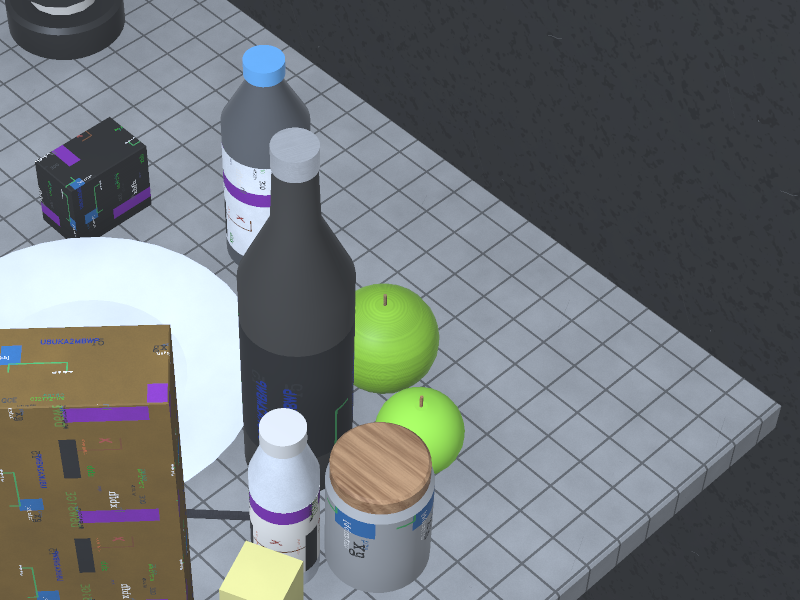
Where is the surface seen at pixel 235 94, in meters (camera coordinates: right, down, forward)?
(-0.118, -0.147, 1.420)

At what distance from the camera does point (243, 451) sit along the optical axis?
1.403m

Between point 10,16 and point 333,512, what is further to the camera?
point 10,16

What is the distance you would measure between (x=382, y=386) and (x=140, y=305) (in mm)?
205

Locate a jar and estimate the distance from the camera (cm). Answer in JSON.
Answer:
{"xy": [379, 507], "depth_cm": 125.3}

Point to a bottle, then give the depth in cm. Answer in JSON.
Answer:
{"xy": [297, 307], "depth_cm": 123.6}

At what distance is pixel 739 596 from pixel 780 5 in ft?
2.204

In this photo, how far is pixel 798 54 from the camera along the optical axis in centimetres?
144.2

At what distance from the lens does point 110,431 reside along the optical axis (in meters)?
1.085

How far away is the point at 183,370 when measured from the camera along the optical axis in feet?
4.739

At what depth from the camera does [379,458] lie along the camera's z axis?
127.2 cm

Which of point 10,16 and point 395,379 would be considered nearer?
point 395,379

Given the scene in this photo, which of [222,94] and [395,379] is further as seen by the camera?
[222,94]

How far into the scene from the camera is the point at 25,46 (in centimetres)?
166.4

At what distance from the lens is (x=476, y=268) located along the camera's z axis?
1.525m

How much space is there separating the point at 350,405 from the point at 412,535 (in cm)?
11.0

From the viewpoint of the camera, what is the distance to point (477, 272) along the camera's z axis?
152.3 cm

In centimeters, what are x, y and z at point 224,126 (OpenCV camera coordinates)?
(-12.6, -12.5, 142.6)

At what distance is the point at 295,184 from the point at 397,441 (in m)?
0.197
